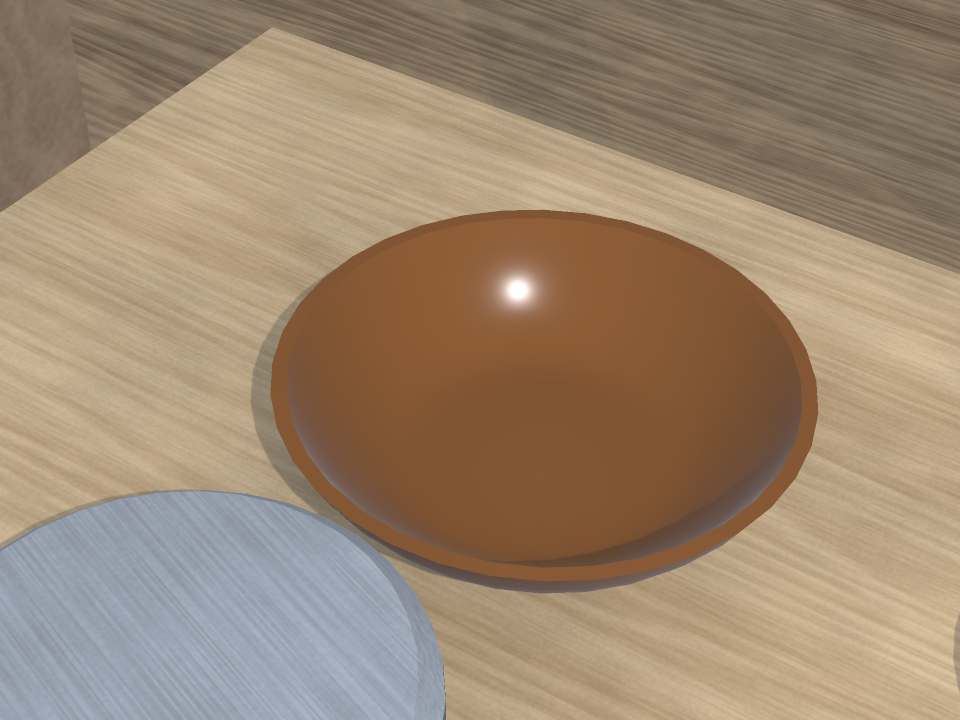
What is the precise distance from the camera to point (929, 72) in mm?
1691

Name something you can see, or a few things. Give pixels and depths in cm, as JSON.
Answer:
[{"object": "bowl", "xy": [544, 399], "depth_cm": 32.8}]

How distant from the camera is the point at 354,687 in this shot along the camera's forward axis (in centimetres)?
23.5

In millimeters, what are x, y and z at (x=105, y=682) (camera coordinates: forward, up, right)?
(235, -48, -56)

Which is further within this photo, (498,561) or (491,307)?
(491,307)

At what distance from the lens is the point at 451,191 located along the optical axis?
389 millimetres

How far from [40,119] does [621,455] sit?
286 millimetres

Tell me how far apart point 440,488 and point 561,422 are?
31 mm

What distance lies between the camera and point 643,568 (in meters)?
0.264

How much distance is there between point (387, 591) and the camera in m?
0.249

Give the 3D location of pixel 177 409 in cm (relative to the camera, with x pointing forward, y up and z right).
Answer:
(33.0, -1.0, -6.3)

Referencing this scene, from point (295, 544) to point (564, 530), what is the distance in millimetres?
64

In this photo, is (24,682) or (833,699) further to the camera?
(833,699)

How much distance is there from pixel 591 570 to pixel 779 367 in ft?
0.225

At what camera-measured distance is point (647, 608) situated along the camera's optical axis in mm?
292

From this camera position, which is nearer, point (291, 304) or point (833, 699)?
point (833, 699)

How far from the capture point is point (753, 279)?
1.199 ft

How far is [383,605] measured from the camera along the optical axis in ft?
0.810
